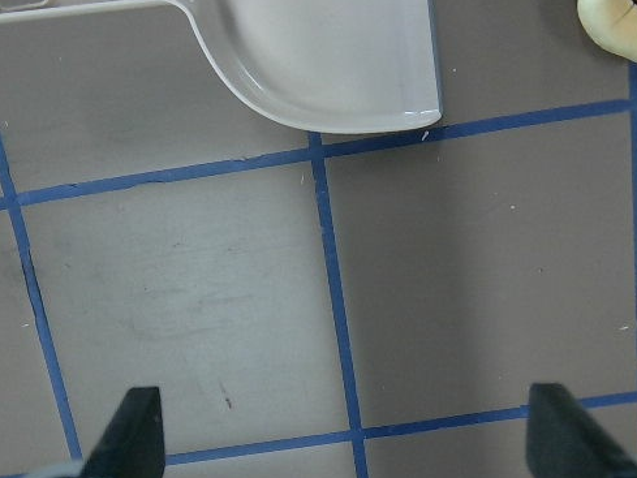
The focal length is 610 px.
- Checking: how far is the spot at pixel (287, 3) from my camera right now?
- 43.4 cm
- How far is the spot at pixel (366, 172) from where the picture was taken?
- 46.5 cm
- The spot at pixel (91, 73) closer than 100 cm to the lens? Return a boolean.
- true
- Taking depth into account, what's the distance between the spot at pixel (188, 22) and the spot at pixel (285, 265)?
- 19.4 cm
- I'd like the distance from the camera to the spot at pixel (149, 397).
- 13.2 cm
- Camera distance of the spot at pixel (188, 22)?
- 44.0 cm
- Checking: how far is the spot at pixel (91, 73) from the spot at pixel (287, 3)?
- 15.2 cm
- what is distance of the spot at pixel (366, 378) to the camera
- 50.0 cm
